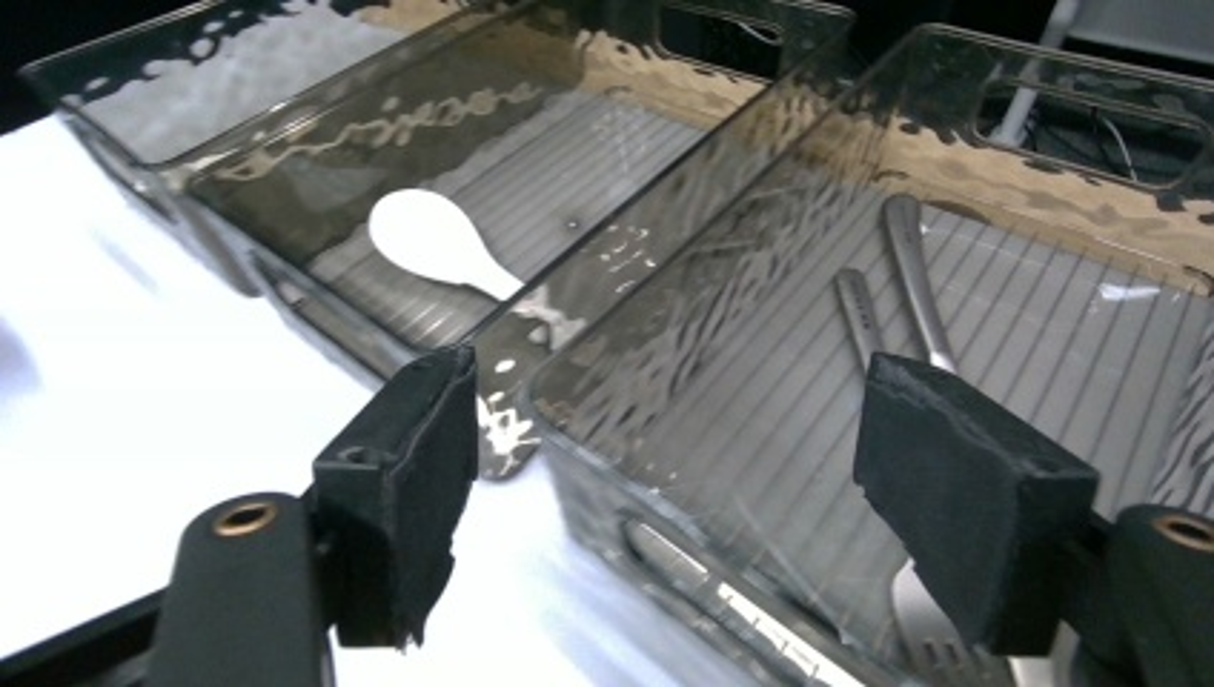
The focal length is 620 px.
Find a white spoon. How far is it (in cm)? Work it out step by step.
Location: (422, 233)
Edges: (419, 274), (472, 221)
Apparent size = √((472 − 419)² + (274 − 221)²) = 75 px
Physical size ≈ 3.7 cm
Distance = focal length × physical size ÷ apparent size = 620 × 3.7 ÷ 75 = 30.6 cm
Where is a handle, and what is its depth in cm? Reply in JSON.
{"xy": [900, 210], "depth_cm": 30.0}
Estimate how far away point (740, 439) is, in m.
0.23
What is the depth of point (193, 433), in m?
0.25
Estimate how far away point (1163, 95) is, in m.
0.23
